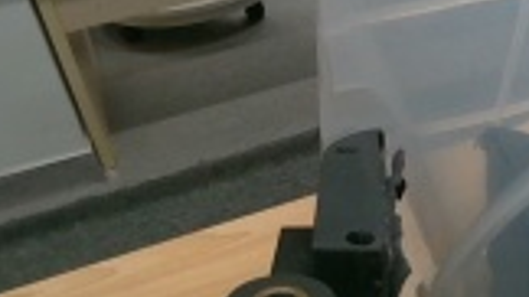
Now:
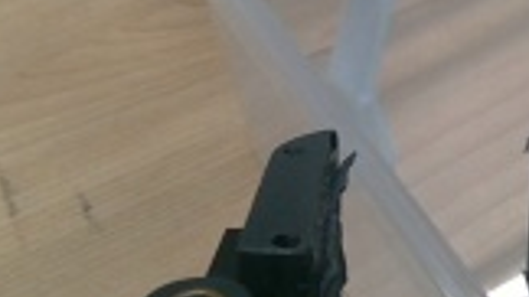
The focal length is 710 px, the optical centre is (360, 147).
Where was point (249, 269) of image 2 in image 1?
on the gripper
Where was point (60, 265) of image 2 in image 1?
out of view
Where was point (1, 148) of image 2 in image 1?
out of view
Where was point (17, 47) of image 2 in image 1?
out of view
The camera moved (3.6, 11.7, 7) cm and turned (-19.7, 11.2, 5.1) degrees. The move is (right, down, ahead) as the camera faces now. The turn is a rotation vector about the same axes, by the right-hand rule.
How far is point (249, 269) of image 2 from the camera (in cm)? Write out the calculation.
Match in image 1: it moves with the camera, so can't triangulate
Depth ≈ 7.5 cm
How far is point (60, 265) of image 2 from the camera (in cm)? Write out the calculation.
Match in image 1: out of view, so can't triangulate
Depth ≈ 21.2 cm
